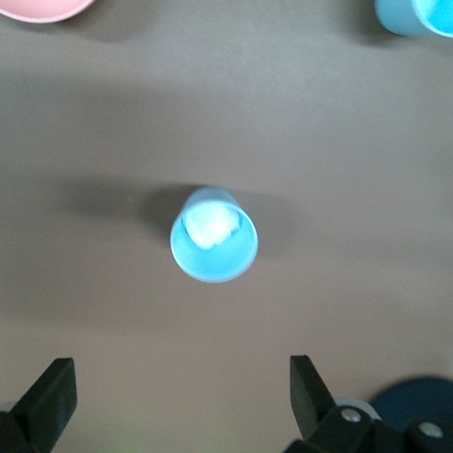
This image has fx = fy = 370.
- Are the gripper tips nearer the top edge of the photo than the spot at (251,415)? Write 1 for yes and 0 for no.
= 1
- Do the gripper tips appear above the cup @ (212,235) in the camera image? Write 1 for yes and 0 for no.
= 0
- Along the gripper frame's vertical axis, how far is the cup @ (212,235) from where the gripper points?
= up by 2.6 centimetres
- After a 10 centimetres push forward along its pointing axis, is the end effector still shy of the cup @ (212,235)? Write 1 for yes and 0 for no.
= 1
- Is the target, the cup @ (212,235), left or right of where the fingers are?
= right
